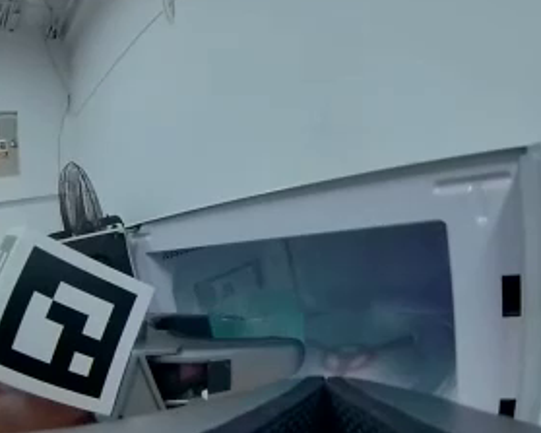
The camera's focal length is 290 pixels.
Q1. Measure point <262, 253> to point <350, 284>, straight line.
A: 0.033 metres
B: 0.152 metres
C: 0.071 metres
A1. B

Q2. Need the closer of point <99, 393> and point <262, 253> to the camera.
A: point <262, 253>
B: point <99, 393>
A2. B

Q3. Is point <485, 358> or is point <144, 181> the farther one from the camera?
A: point <144, 181>
B: point <485, 358>
A3. A

Q4. Could you estimate how far point <121, 210> is from the camera?
A: 1.234 metres
B: 2.516 metres
C: 3.591 metres
D: 1.762 metres
A4. D

